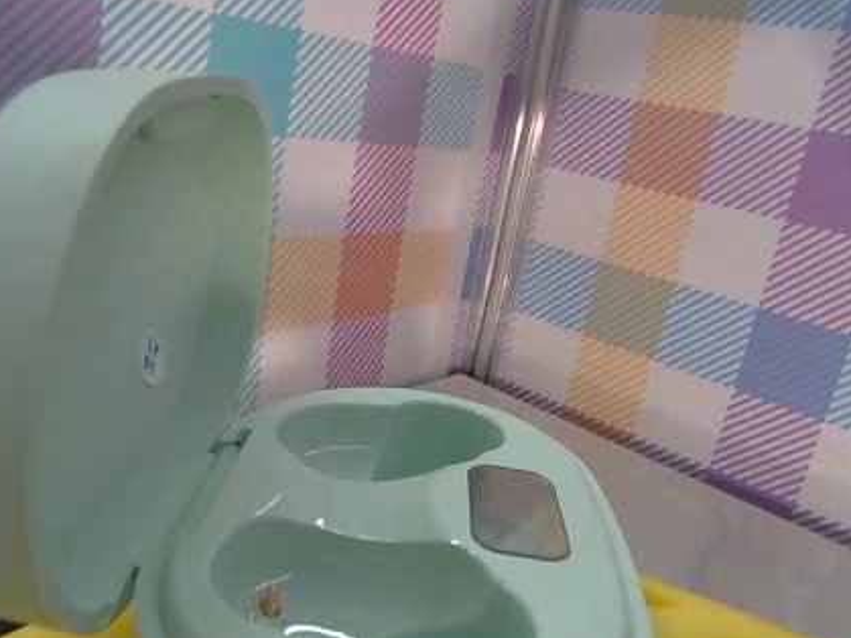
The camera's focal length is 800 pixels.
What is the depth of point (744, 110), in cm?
77.9
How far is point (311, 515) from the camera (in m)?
0.068
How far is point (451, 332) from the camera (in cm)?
96.2
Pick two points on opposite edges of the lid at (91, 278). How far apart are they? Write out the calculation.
Actual size ≈ 4.1 cm
Edge pixels: (20, 620), (135, 71)
Size in the image = sqrt((135 - 20)^2 + (620 - 71)^2) = 561 px
